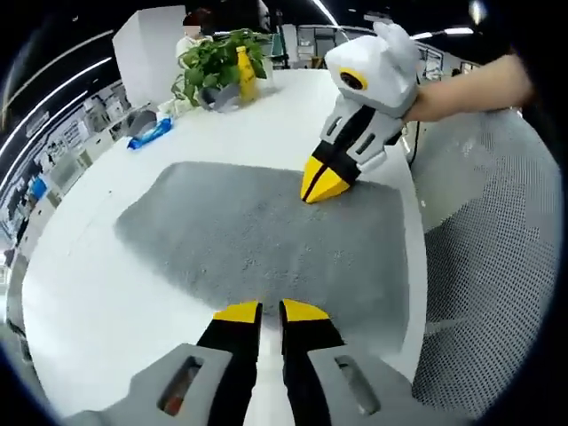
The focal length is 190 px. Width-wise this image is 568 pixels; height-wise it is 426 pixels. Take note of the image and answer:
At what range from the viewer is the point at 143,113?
1.331 ft

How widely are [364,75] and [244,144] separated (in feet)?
0.866

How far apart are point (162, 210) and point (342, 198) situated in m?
0.228

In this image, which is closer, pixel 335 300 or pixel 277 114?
pixel 335 300

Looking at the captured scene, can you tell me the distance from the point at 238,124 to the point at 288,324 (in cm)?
43.9

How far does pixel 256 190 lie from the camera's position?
22.6 centimetres

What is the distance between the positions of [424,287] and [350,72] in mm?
203

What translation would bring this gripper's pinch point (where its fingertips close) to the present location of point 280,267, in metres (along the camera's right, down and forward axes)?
(0.005, -0.007, 0.031)

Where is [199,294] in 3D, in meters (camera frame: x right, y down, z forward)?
(-0.071, 0.072, 0.151)

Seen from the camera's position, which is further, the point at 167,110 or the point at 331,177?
the point at 167,110

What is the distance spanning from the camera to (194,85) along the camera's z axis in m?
0.491

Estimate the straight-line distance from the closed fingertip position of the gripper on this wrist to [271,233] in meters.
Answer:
0.067

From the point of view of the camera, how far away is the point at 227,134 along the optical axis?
14.93 inches

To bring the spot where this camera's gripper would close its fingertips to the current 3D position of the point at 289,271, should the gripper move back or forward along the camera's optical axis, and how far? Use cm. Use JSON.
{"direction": "forward", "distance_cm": 2.8}

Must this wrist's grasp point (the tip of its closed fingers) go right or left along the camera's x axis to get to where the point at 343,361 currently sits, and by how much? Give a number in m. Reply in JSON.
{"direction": "right", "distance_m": 0.027}

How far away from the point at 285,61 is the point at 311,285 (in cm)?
216.2

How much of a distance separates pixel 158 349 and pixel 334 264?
188mm

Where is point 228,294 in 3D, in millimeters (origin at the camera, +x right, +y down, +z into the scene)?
(-41, 66, 144)

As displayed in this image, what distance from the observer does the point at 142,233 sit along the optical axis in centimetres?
19.7

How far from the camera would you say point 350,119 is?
16.7cm

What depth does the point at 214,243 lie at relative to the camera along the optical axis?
7.17 inches

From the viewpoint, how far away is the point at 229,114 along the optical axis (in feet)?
1.571

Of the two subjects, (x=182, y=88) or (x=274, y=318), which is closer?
(x=274, y=318)

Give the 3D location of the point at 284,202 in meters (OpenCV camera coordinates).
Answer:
(0.008, -0.014, 0.210)

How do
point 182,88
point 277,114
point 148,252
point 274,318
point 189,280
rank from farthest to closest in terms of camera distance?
point 182,88 → point 277,114 → point 148,252 → point 189,280 → point 274,318

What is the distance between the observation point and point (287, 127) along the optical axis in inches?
14.34

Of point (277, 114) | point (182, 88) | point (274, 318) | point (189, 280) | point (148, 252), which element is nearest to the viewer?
point (274, 318)
